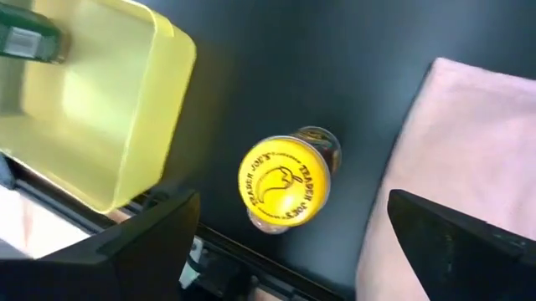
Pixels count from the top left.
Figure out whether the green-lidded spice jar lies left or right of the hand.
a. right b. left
b. left

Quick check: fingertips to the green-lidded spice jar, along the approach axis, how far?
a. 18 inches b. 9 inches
b. 9 inches

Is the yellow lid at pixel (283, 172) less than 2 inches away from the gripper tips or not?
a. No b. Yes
b. Yes

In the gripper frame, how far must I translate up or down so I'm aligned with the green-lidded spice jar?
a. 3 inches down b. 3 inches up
b. 3 inches up

